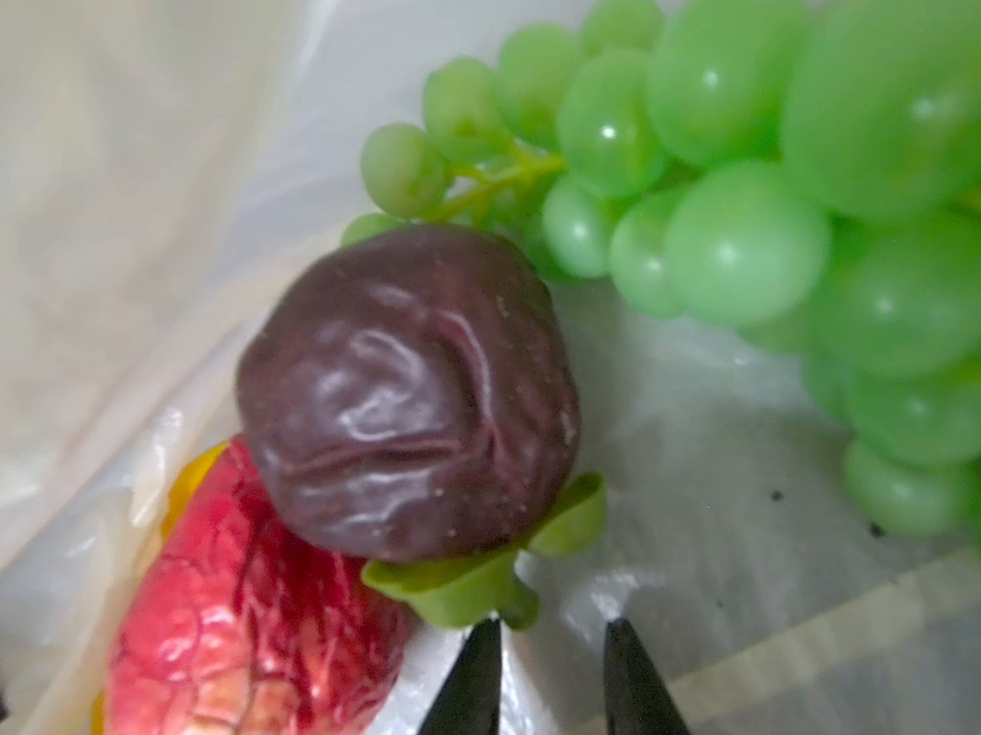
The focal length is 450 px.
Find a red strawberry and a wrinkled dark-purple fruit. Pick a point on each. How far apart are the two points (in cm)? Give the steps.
Red strawberry: pixel (243, 641), depth ≈ 7.8 cm
Wrinkled dark-purple fruit: pixel (410, 395), depth ≈ 6.4 cm
Difference in the image plane ≈ 5.2 cm
Depth difference = 7.8 - 6.4 = 1.4 cm
Straight-line distance = √(difference in the image plane² + depth difference²) = √(5.2² + 1.4²) = 5.4 cm
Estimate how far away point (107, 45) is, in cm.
19.7
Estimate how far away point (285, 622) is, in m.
0.08
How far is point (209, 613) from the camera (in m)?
0.08
